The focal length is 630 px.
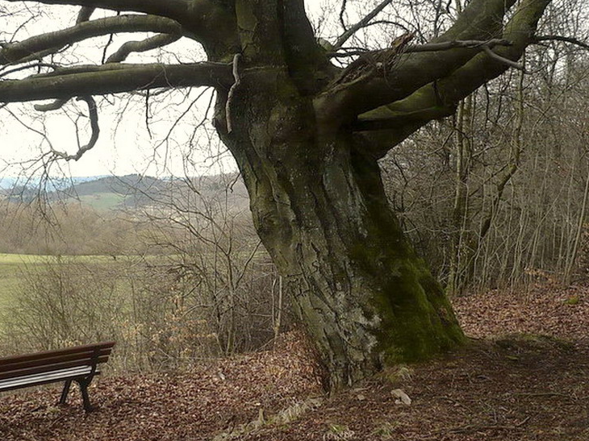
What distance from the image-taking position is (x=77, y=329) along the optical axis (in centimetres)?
1439

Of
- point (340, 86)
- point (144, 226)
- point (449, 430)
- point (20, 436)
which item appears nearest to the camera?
point (449, 430)

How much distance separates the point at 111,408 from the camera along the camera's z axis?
6831mm

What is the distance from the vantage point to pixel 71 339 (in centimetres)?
1434

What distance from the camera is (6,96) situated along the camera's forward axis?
4374mm

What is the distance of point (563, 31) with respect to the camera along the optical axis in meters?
12.0

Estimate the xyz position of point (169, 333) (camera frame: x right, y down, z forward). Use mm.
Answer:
(-2652, 2376, 13229)

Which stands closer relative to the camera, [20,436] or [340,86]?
[340,86]

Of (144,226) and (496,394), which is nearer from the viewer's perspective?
(496,394)

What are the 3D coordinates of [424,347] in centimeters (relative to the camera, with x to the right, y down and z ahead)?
(106, 103, 522)

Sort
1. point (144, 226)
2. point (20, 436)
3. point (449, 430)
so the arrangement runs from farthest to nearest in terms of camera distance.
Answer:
point (144, 226) > point (20, 436) > point (449, 430)

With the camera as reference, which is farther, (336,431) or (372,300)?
(372,300)

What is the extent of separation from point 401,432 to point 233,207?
31.2ft

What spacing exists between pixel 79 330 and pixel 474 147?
9.58m

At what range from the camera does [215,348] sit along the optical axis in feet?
42.0

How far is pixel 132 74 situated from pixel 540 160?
36.3 feet

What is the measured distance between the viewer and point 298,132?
16.7 ft

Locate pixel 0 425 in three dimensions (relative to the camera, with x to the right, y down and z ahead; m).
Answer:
(-2.96, 2.06, 6.28)

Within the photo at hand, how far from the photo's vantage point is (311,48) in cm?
554

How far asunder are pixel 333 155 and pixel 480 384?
2112 mm

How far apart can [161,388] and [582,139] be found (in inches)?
400

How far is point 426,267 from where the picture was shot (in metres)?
6.09

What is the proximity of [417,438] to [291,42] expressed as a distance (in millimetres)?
3386
